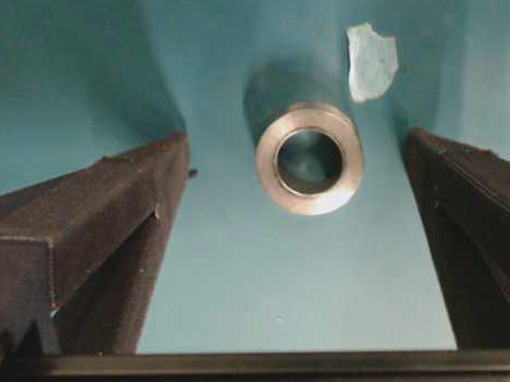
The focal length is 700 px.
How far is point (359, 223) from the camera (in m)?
0.183
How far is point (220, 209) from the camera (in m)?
0.182
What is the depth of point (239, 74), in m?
0.175
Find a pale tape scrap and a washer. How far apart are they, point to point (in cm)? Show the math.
Pale tape scrap: at (373, 59), depth ≈ 17.4 cm
Washer: at (308, 159), depth ≈ 17.8 cm
Difference across the image ≈ 3.0 cm
Depth difference = 17.8 - 17.4 = 0.4 cm
Distance = √(difference across the image² + depth difference²) = √(3.0² + 0.4²) = 3.0 cm
